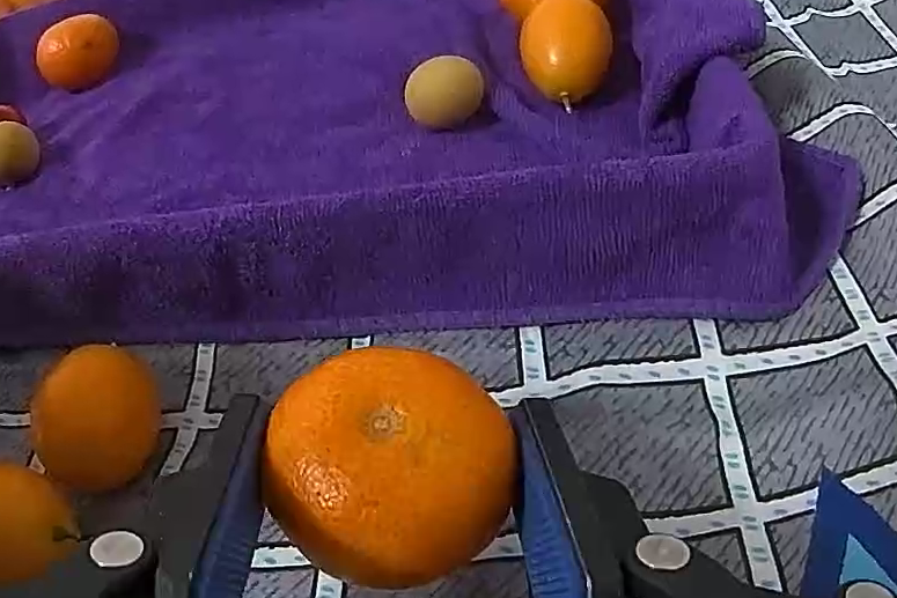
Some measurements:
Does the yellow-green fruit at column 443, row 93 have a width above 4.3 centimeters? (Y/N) N
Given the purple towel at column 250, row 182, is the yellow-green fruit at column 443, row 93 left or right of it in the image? right
